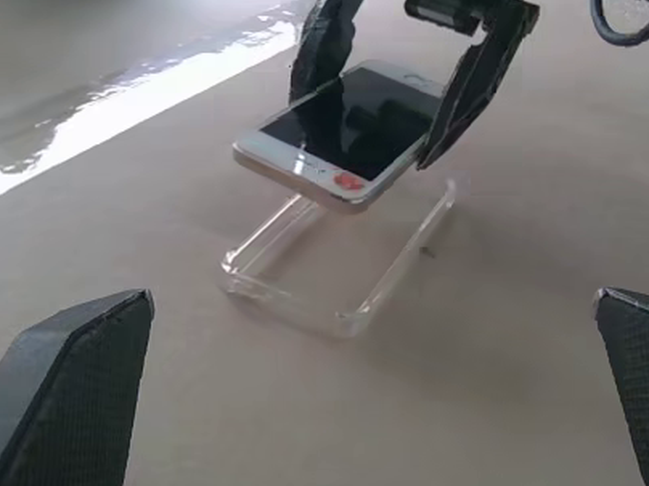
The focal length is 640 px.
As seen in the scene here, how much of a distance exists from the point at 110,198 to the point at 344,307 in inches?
4.44

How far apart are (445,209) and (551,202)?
0.056 metres

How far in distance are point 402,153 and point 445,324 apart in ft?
0.231

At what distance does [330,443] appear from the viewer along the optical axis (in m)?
0.184

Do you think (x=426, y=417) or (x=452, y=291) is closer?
(x=426, y=417)

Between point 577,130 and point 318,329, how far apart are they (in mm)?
234

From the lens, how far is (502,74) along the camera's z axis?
0.266 m

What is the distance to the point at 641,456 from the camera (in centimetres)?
8.9

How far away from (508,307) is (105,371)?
7.50 inches

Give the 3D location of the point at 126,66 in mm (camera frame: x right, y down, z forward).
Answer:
(-116, -103, 373)

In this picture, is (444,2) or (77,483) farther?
(444,2)

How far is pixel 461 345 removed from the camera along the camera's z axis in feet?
0.732

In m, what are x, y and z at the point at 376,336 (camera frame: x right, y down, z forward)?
(0.018, 0.033, 0.224)

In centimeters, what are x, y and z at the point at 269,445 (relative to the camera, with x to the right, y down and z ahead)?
(-1.6, 5.9, 18.1)

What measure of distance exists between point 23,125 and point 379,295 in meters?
0.194

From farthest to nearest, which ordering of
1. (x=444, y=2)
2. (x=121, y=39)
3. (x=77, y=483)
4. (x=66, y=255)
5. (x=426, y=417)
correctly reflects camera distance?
(x=121, y=39) → (x=444, y=2) → (x=66, y=255) → (x=426, y=417) → (x=77, y=483)

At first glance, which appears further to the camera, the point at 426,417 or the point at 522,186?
the point at 522,186

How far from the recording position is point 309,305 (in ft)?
0.762

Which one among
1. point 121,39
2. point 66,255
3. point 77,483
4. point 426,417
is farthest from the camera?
point 121,39

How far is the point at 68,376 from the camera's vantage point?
7.0 cm

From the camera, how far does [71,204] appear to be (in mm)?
261

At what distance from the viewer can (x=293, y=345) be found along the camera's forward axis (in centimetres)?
21.5

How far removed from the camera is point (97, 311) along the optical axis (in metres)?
0.084
